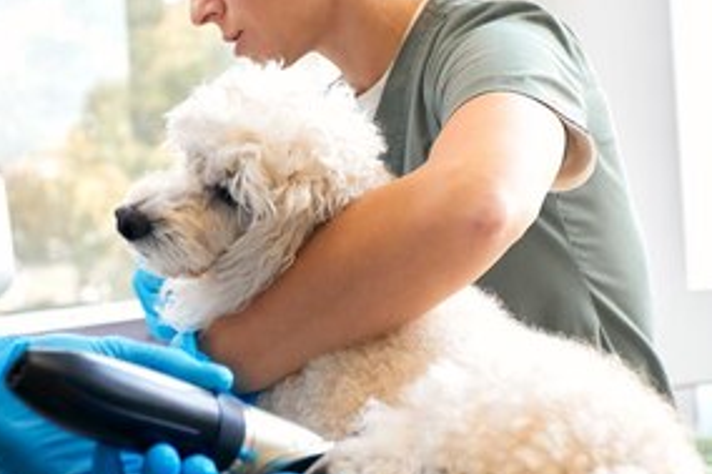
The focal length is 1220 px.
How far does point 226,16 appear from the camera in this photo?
4.66ft

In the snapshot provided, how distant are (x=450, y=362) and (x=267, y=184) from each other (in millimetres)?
332

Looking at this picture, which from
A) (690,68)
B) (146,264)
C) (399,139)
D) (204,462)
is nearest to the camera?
(204,462)

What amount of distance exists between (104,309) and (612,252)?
1142 millimetres

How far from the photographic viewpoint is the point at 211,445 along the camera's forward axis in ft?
2.22

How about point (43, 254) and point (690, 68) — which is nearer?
point (43, 254)

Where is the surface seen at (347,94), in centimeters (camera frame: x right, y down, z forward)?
(-1, -14, 118)

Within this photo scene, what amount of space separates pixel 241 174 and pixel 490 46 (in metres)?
0.30

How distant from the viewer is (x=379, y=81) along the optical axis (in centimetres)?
146

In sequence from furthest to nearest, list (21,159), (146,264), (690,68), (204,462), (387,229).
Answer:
(690,68) > (21,159) > (146,264) > (387,229) > (204,462)

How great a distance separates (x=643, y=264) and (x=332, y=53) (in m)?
0.44

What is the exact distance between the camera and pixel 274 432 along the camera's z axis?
72cm

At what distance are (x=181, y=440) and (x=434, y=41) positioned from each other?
2.63 ft

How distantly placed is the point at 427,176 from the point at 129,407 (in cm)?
41

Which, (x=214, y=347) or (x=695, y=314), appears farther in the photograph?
(x=695, y=314)

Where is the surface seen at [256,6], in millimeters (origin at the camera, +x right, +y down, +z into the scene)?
(-115, -266, 1400)

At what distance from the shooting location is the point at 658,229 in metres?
2.68

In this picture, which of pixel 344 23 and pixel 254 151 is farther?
pixel 344 23

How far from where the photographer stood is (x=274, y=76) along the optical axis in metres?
1.14

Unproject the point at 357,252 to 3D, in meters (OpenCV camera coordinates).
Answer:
(0.00, 0.01, 0.95)

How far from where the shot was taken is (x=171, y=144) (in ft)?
3.86

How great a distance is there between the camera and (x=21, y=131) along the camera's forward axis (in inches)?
83.6

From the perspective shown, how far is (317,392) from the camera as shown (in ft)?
3.10
